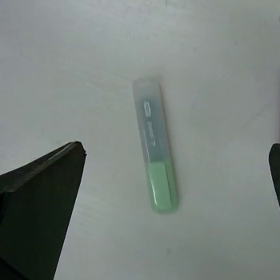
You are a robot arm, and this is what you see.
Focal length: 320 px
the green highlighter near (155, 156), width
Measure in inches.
It measures about 0.9 inches.
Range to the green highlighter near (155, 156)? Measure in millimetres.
Roughly 270 millimetres from the viewpoint.
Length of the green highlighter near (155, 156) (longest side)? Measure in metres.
Around 0.118 metres long.
